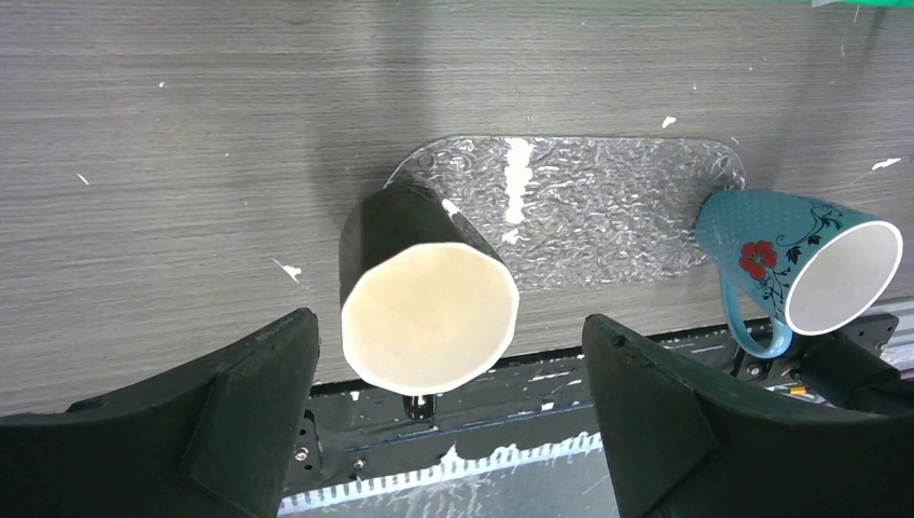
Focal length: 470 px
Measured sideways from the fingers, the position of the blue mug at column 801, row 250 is 21cm to the right.
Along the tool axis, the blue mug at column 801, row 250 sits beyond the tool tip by 10cm.
